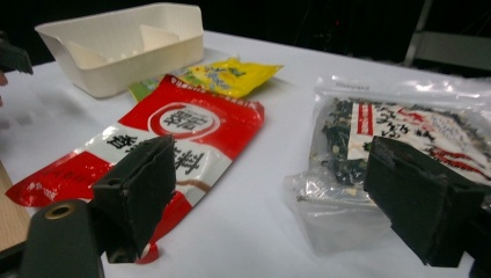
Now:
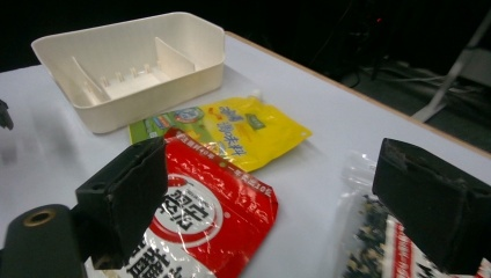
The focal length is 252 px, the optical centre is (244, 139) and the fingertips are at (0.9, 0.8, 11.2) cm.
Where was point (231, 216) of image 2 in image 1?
[226, 121]
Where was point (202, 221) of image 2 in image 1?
[203, 125]
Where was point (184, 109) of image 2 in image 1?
[175, 71]
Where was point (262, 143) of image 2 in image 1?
[244, 81]
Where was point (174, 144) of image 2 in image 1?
[170, 87]
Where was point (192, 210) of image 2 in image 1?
[194, 120]
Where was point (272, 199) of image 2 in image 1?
[259, 109]
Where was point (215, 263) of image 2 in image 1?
[219, 145]
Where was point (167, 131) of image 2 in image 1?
[162, 79]
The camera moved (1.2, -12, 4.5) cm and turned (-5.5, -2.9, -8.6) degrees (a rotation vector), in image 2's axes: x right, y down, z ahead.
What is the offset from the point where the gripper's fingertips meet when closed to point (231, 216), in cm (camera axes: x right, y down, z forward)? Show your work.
Match in image 1: (226, 121)
Lens distortion: small
Without the rotation = (226, 121) rotated by (5.5, 2.9, 8.6) degrees = (243, 95)
Disparity in y = 95 - 216 = -121 px
Pixels from centre = 95 - 139 = -44 px
Depth = (focal length * move down - pixels from centre * move ahead) / disparity = (252 * (-12) - (-44) * 4.5) / (-121) = (-3024 - (-198)) / (-121) = -2826 / (-121) = 23.4 cm
Right of the camera = (x - centre x) * depth / focal length = (231 - 244) * 23.4 / 252 = -1.2 cm
Down from the camera = (y - centre y) * depth / focal length = (216 - 139) * 23.4 / 252 = 7.1 cm
From the fingertips = (right, down, depth) - fingertips = (-1.2, 7.1, 23.4) - (0.9, 0.8, 11.2) = (-2.1, 6.3, 12.2) cm
Would the fingertips close on that exact spot? no
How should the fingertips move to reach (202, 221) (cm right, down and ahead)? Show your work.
Match in image 1: (203, 125)
Lens distortion: small
Without the rotation = (203, 125) rotated by (5.5, 2.9, 8.6) degrees = (220, 96)
Disparity in y = 96 - 221 = -125 px
Pixels from centre = 96 - 139 = -43 px
Depth = (focal length * move down - pixels from centre * move ahead) / disparity = (252 * (-12) - (-43) * 4.5) / (-125) = (-3024 - (-193.5)) / (-125) = -2830.5 / (-125) = 22.6 cm
Right of the camera = (x - centre x) * depth / focal length = (202 - 244) * 22.6 / 252 = -3.8 cm
Down from the camera = (y - centre y) * depth / focal length = (221 - 139) * 22.6 / 252 = 7.4 cm
From the fingertips = (right, down, depth) - fingertips = (-3.8, 7.4, 22.6) - (0.9, 0.8, 11.2) = (-4.7, 6.6, 11.4) cm
Would the fingertips close on that exact spot? no
